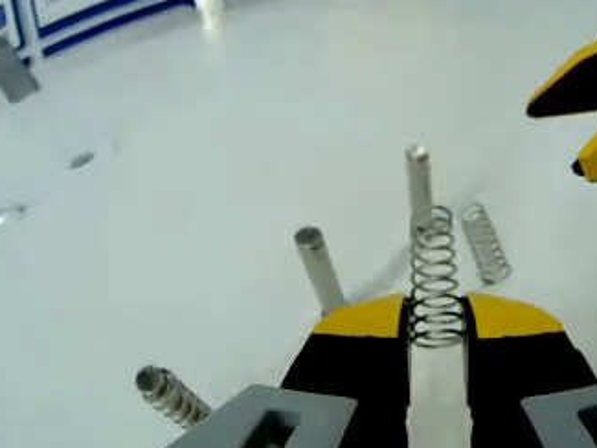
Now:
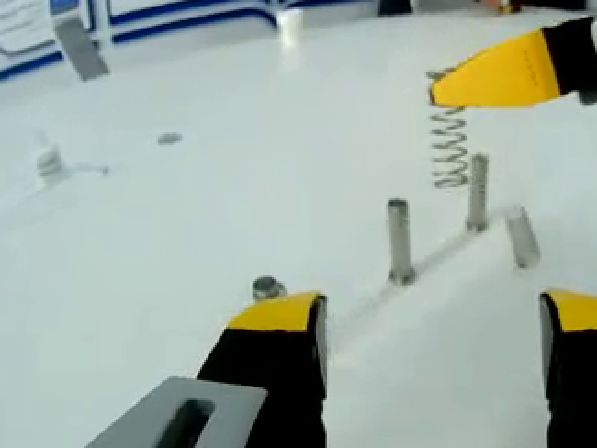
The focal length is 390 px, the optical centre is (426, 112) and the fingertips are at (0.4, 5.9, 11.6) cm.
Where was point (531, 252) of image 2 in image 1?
[498, 263]
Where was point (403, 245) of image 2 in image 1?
[328, 280]
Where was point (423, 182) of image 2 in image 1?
[359, 186]
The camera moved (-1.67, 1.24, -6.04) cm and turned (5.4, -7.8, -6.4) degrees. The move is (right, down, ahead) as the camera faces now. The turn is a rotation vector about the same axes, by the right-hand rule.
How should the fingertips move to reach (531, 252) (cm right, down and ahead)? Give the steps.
In image 1: (498, 263)
Lens distortion: large, but it mostly cancels out here
Without the rotation = (498, 263) rotated by (-5.4, 7.8, 6.4) degrees = (538, 324)
Parallax in y = 324 - 252 = 72 px
Pixels from centre = 324 - 112 = 212 px
Depth = (focal length * move down - pixels from centre * move ahead) / parallax = (390 * 1.24 - 212 * (-6.04)) / 72 = (483.6 - (-1280.48)) / 72 = 1764.08 / 72 = 24.5 cm
Right of the camera ~ 7.1 cm
Down from the camera ~ 9.4 cm
From the fingertips = (right, down, depth) - fingertips = (7.1, 9.4, 24.5) - (0.4, 5.9, 11.6) = (6.7, 3.5, 12.9) cm
Between the fingers? no
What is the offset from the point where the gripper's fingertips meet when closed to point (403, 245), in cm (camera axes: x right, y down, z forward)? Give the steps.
In image 1: (328, 280)
Lens distortion: too large to triangulate
Depth ~ 21.3 cm
Right of the camera ~ -1.3 cm
Down from the camera ~ 7.6 cm
From the fingertips = (right, down, depth) - fingertips = (-1.3, 7.6, 21.3) - (0.4, 5.9, 11.6) = (-1.7, 1.7, 9.7) cm
Between the fingers? no
